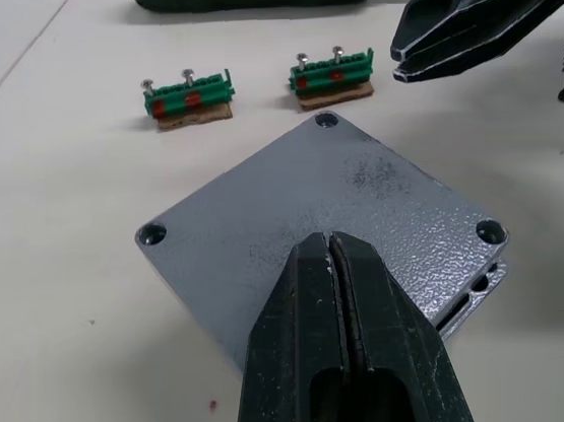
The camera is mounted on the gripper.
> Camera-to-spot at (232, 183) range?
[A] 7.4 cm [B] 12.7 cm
B
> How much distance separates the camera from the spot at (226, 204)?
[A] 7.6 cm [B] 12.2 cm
B
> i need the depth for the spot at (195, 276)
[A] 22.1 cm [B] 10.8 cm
B
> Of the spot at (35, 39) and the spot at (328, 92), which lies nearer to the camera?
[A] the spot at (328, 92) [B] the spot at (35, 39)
A
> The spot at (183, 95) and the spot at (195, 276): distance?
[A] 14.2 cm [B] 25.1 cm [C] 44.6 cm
A
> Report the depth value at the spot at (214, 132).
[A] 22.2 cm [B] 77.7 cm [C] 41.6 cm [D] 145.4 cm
A
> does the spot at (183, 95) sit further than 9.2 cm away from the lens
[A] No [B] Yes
B
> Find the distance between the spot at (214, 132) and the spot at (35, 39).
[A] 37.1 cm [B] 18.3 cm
B
